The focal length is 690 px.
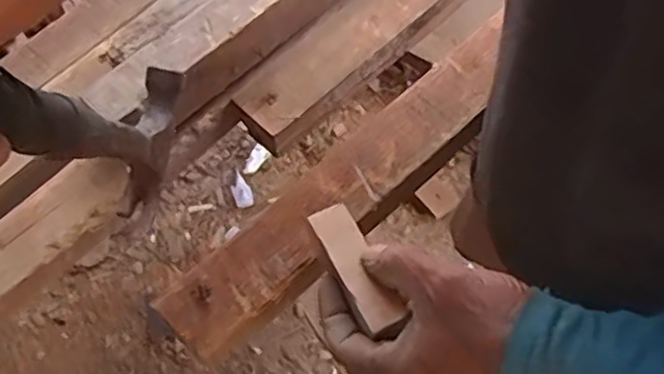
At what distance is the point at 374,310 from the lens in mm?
406

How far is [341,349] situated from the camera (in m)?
0.408

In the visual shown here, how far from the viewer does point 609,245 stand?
0.408 m

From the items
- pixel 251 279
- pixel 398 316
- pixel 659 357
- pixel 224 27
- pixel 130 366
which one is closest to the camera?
pixel 659 357

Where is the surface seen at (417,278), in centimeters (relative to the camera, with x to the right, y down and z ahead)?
(4.7, 5.0, 38.4)

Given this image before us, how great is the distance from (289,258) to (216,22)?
7.54 inches

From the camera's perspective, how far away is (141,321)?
1.282 meters

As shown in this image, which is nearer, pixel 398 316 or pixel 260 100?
pixel 398 316

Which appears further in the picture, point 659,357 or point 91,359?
point 91,359

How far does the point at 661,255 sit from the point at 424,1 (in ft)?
1.053

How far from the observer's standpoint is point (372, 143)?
0.529 metres

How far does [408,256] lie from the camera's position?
0.390 meters

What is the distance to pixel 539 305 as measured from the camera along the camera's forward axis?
360 mm

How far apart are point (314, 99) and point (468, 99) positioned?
0.123m

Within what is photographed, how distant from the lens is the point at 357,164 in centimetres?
52.0

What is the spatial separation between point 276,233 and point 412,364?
155mm

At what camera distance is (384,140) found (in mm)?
529

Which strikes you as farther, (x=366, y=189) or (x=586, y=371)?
(x=366, y=189)

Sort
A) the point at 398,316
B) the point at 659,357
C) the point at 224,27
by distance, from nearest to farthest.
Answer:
1. the point at 659,357
2. the point at 398,316
3. the point at 224,27

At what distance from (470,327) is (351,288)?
77 millimetres

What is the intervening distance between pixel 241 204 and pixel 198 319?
3.128 ft

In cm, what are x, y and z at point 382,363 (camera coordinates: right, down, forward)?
(2.8, 9.9, 39.1)

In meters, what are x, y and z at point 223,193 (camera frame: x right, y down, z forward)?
(-0.221, 0.014, 1.396)
